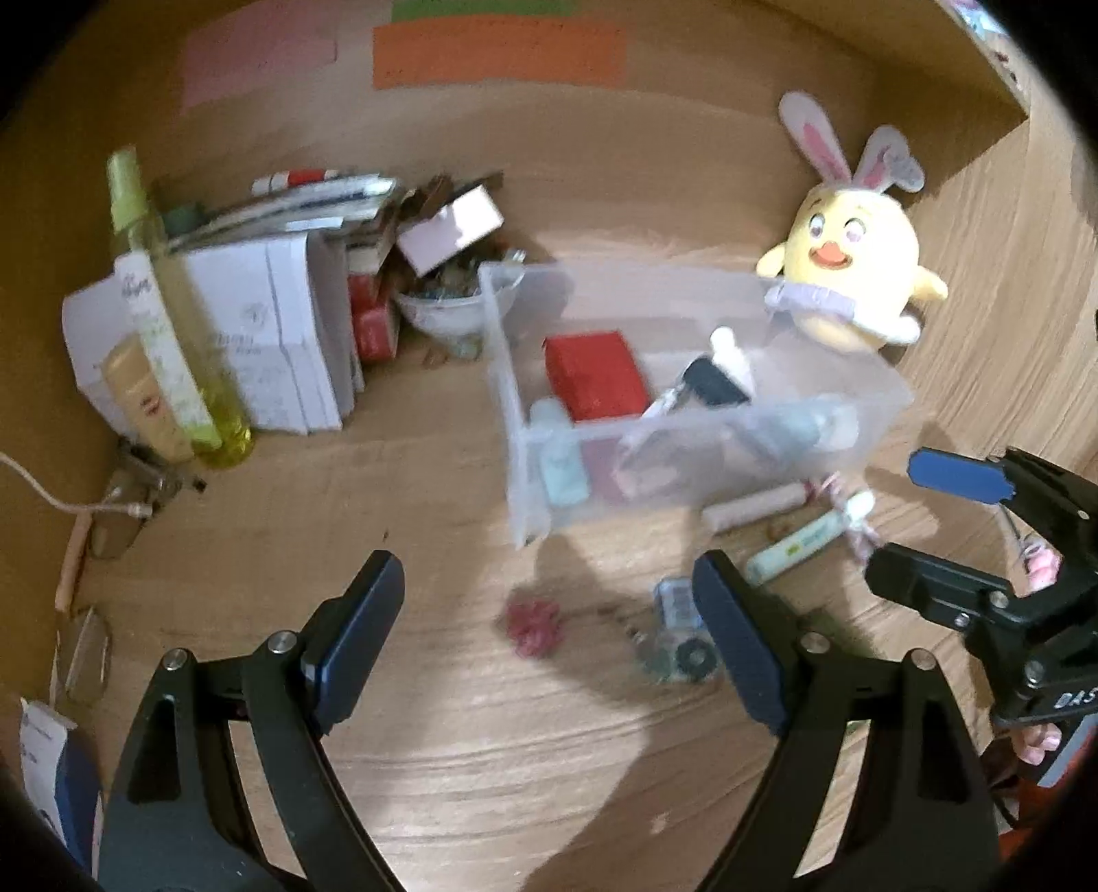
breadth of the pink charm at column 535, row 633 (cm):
2.4
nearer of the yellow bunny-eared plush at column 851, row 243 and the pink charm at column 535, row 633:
pink charm
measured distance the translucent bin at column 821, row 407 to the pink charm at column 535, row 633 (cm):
17.5
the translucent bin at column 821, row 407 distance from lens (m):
0.179
